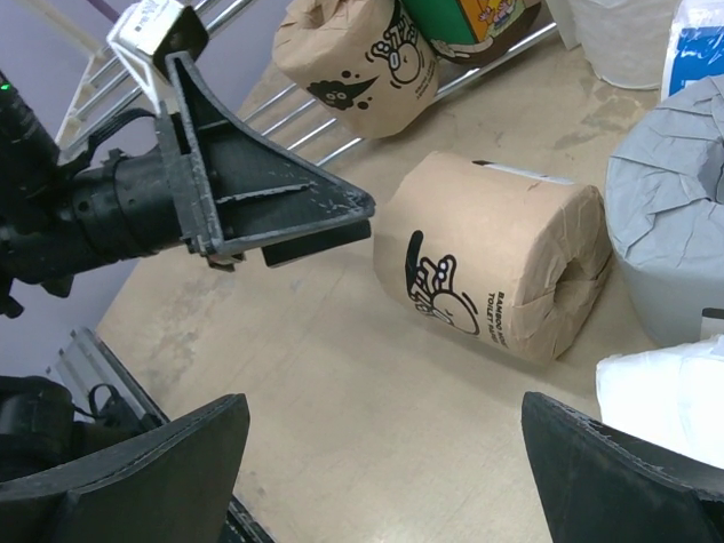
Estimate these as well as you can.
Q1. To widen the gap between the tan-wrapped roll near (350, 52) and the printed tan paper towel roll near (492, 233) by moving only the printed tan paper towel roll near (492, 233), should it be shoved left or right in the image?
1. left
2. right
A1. 2. right

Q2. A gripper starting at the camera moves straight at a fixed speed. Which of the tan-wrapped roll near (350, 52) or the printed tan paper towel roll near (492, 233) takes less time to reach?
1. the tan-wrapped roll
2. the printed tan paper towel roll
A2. 2. the printed tan paper towel roll

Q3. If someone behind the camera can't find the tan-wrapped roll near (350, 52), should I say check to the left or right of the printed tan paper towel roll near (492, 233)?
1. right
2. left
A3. 2. left

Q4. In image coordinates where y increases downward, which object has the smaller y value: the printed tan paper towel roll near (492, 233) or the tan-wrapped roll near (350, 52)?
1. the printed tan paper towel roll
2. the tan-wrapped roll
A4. 2. the tan-wrapped roll

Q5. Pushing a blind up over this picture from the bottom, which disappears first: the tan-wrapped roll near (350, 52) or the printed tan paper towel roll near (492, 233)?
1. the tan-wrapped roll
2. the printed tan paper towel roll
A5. 2. the printed tan paper towel roll

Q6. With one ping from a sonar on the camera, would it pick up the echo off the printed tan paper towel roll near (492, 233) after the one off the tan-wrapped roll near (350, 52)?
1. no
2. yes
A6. 1. no

